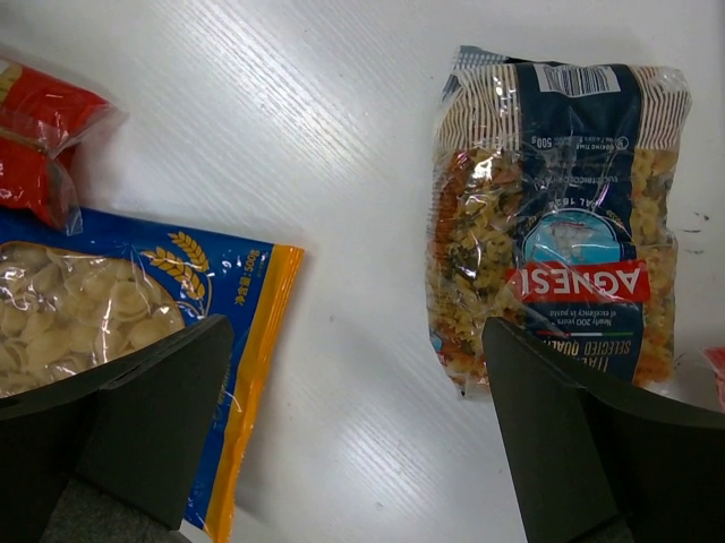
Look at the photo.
**I want to know how far point x=580, y=126 is from the camera.**
21.7cm

**From this vantage point, how far off is point x=223, y=350?**
14.5cm

**Tell me how far into the scene point x=192, y=261 sits, measured from the camera.**
26.0cm

**Between point x=23, y=453 and point x=32, y=300, how much farther out is the latter?**
19.3cm

**What's the camera depth reading for point x=313, y=103?**
27.4cm

**For this image, determine the depth of point x=508, y=516.**
31.4cm

